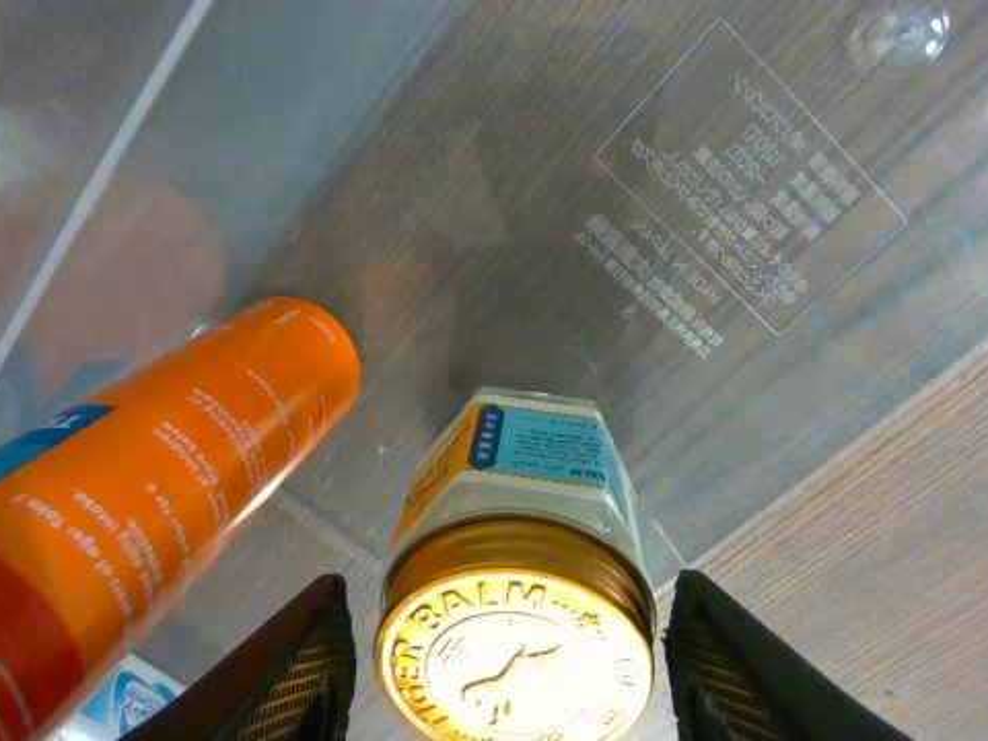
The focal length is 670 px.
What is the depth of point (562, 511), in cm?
9.2
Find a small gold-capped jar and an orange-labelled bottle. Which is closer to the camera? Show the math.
Small gold-capped jar: pixel (517, 628), depth ≈ 8.5 cm
Orange-labelled bottle: pixel (27, 565), depth ≈ 6.1 cm
Comparison: 6.1 < 8.5
Answer: orange-labelled bottle
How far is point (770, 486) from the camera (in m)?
0.141
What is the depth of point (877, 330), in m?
0.126
